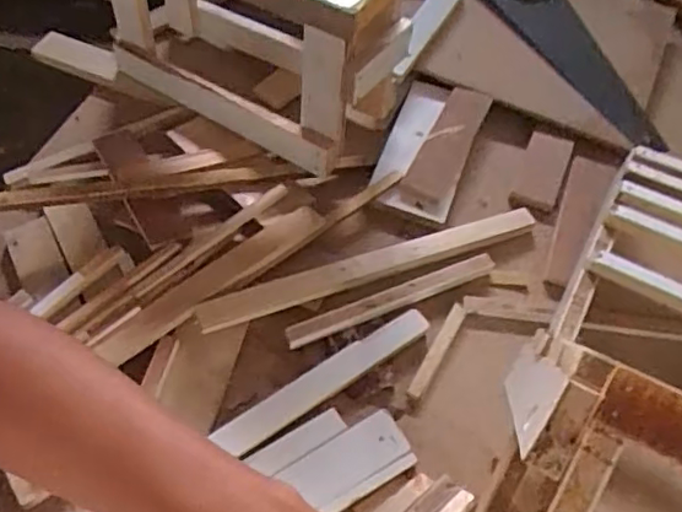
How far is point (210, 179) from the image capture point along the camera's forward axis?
2.650 feet

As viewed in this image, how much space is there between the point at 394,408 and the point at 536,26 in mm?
590

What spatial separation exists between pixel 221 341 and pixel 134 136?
0.33 m

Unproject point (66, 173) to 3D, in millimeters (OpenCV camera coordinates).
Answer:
(-347, -104, 829)

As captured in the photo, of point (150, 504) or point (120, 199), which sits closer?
point (150, 504)

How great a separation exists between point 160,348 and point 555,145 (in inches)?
21.79

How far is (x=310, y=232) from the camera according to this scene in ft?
2.59

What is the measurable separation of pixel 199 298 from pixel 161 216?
0.14 metres

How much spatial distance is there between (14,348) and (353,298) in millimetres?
423

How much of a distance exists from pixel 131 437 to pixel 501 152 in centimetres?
65.3

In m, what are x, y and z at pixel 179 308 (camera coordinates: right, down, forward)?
(-0.172, 0.056, 0.714)

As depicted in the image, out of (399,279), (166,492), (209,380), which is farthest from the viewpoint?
(399,279)

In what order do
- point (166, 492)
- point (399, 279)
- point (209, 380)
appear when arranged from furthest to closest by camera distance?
point (399, 279) → point (209, 380) → point (166, 492)

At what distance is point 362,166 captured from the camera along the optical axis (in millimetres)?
851

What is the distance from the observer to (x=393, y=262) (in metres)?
0.78

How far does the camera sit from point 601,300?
70.7 cm

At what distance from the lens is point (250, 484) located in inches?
14.01

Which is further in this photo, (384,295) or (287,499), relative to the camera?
(384,295)

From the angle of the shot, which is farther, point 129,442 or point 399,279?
point 399,279

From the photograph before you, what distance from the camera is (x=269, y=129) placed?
0.83 meters

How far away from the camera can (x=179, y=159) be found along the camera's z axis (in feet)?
2.68

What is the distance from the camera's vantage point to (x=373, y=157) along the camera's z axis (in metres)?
0.86

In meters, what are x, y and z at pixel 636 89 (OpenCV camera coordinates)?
(0.397, -0.227, 0.966)
